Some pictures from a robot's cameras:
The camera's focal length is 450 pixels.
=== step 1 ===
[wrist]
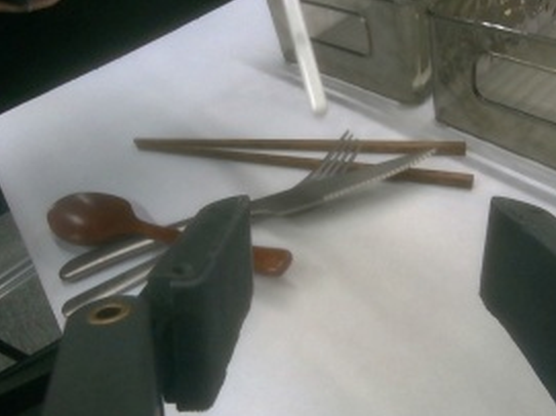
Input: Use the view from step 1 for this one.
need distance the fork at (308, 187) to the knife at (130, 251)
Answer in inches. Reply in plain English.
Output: Estimated: 4.4 in.
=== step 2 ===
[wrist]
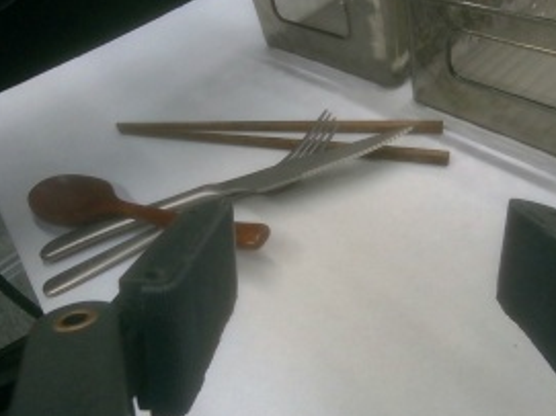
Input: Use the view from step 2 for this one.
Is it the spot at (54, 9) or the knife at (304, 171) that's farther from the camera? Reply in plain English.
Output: Looks like the spot at (54, 9).
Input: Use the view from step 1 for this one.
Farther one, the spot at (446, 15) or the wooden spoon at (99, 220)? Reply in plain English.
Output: The wooden spoon at (99, 220) is the more distant one.
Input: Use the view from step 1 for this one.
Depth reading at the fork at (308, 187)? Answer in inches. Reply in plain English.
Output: Its depth is about 10.3 in.
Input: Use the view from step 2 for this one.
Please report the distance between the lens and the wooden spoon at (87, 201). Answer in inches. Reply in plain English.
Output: The camera is 11.2 in from the wooden spoon at (87, 201).
